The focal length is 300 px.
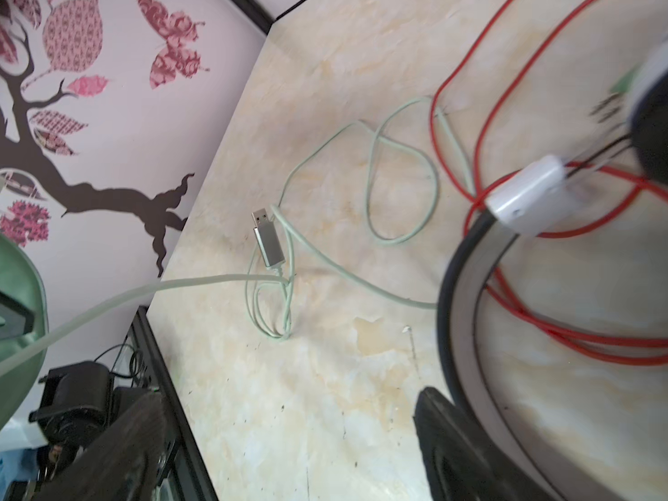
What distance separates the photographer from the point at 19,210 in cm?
50.0

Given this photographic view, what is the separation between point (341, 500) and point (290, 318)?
14.9 cm

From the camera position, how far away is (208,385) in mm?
393

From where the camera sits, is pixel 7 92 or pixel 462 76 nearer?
pixel 462 76

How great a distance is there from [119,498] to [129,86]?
740 mm

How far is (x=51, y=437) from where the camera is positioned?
13.35 inches

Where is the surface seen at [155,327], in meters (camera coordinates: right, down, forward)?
(-0.363, 0.145, 0.577)

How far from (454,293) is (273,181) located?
327 millimetres

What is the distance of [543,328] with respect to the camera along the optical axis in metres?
0.191

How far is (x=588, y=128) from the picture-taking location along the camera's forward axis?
8.31 inches

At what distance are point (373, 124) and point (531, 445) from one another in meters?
0.282

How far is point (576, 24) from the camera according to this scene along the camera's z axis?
0.769ft

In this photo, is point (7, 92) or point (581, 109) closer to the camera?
point (581, 109)

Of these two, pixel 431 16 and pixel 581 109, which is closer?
pixel 581 109

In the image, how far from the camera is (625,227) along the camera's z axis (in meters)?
0.186

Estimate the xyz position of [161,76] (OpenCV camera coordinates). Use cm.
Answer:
(-38.6, -36.5, 60.9)

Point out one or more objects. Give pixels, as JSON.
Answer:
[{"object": "orange-red cord", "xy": [525, 312]}, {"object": "pale cord", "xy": [383, 195]}]

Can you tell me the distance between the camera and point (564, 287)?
0.194 meters
